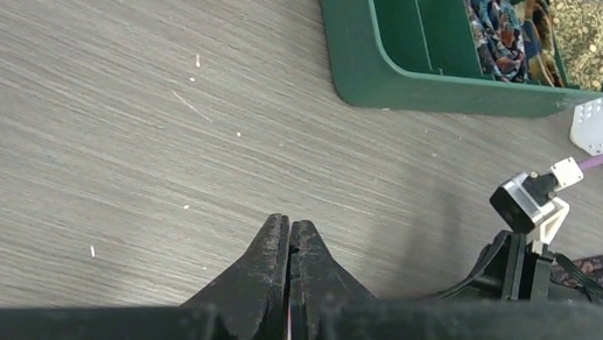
Distance from camera to the point at x=281, y=242: does it exceed 6 centimeters?
a: No
b: Yes
=> b: Yes
Are the camera and the point at x=5, y=140 separated by more than 20 centimeters?
a: Yes
b: No
=> a: Yes
When you look at this photo, can you tell me which of the two, the point at x=281, y=271 or the point at x=546, y=34, is positioned farther away from the camera that took it?
a: the point at x=546, y=34
b: the point at x=281, y=271
=> a: the point at x=546, y=34
